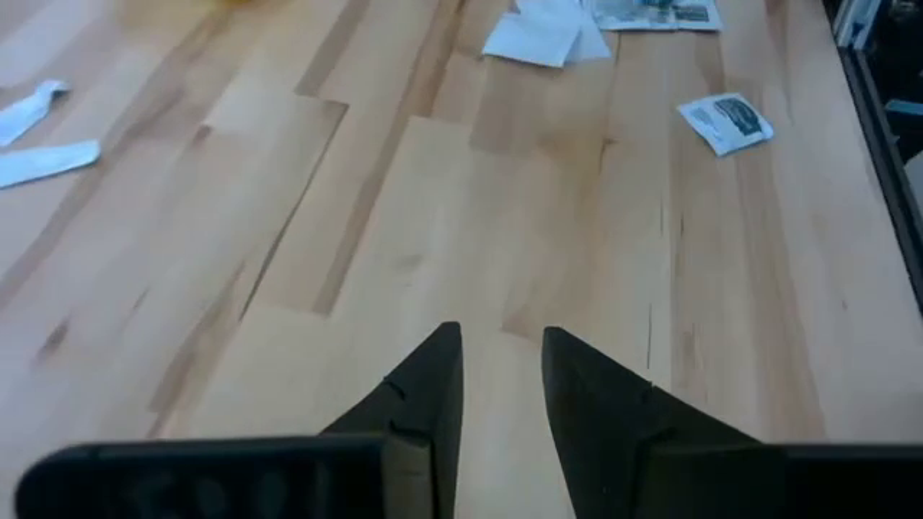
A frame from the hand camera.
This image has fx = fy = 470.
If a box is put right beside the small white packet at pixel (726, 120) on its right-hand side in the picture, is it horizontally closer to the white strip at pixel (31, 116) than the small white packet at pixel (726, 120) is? no
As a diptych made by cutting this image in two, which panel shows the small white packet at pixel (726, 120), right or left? right
